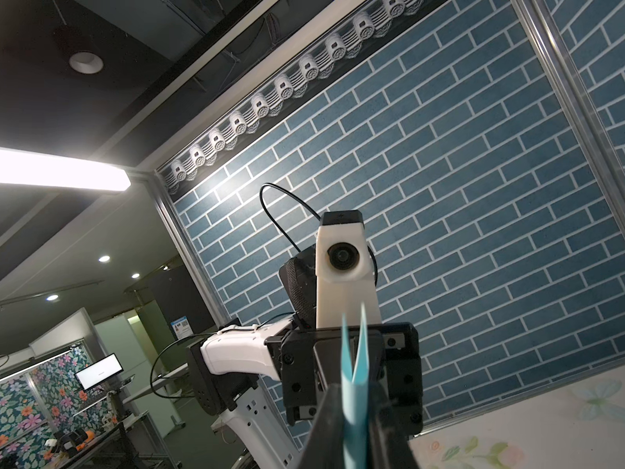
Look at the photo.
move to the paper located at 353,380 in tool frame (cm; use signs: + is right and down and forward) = [+0.1, -1.6, -0.7]
